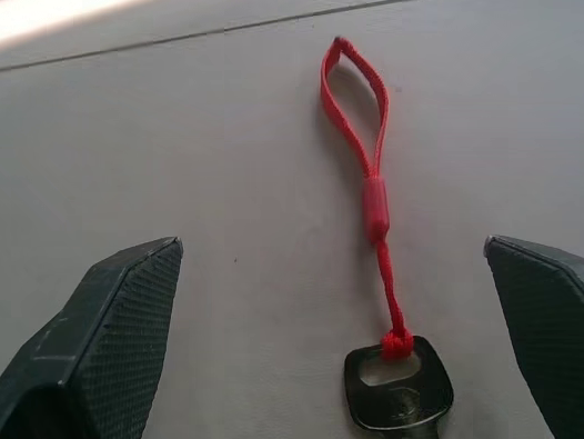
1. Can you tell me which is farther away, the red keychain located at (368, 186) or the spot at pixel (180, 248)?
The red keychain located at (368, 186).
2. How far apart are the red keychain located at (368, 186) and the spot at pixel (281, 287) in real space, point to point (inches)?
Around 1.5 in.
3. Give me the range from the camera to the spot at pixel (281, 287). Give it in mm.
Around 117 mm.
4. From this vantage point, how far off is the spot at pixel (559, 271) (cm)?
Around 7.2 cm.
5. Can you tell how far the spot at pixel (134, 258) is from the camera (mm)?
Around 80 mm.
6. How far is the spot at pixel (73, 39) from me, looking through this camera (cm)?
Around 18.2 cm.
